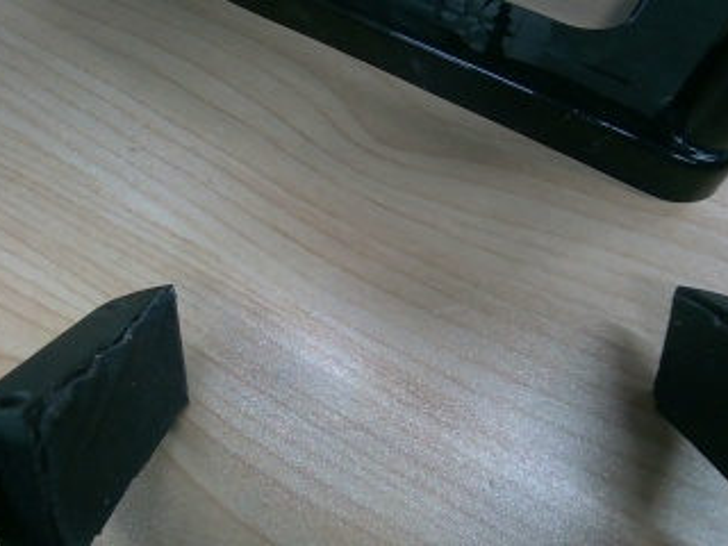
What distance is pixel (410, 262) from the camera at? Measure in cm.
10.9 centimetres
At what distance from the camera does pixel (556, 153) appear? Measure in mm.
121 millimetres
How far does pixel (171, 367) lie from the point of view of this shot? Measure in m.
0.080 metres
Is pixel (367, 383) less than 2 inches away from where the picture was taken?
no
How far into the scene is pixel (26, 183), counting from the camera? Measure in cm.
12.3 centimetres
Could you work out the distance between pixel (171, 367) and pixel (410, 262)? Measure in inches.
2.1 inches
